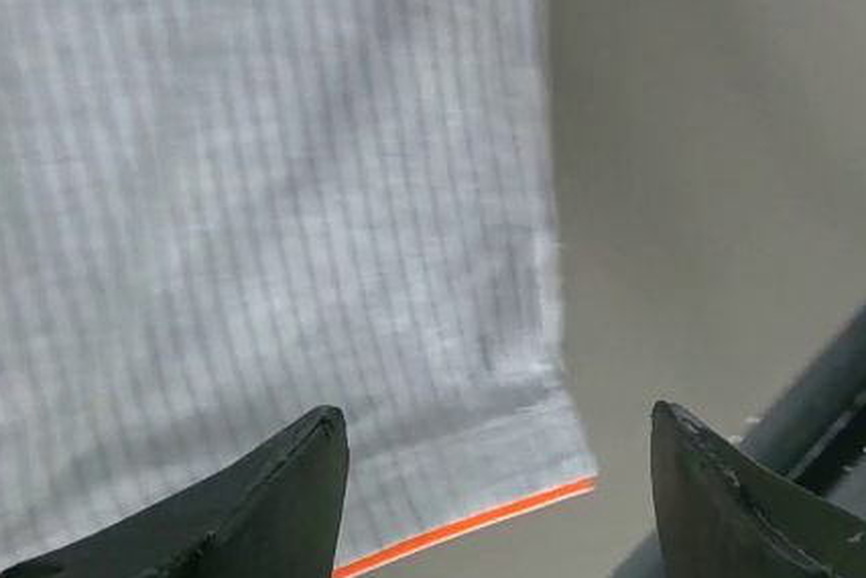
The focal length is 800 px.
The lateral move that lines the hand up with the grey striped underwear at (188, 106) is eight centimetres left.
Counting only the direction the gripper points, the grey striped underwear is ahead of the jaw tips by nine centimetres.
